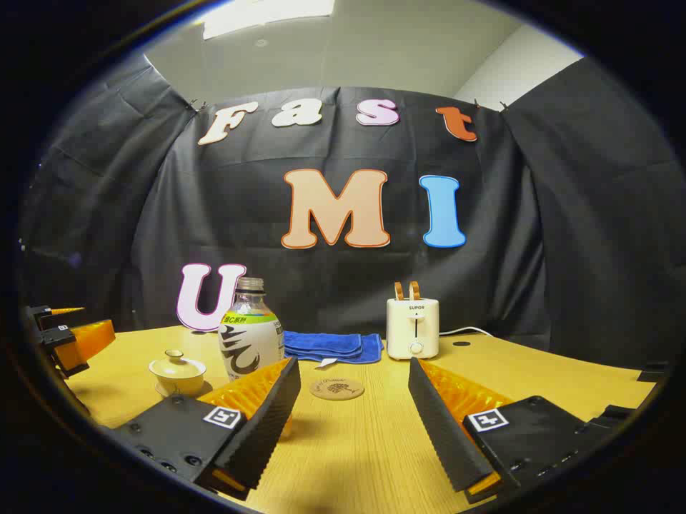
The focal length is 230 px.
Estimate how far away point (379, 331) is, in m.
0.747
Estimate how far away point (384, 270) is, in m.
0.766
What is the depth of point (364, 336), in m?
0.705
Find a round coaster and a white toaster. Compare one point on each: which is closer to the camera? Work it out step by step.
Round coaster: pixel (336, 388), depth ≈ 34.2 cm
White toaster: pixel (412, 328), depth ≈ 49.8 cm
Compare the depths: 34.2 < 49.8
Closer to the camera: round coaster
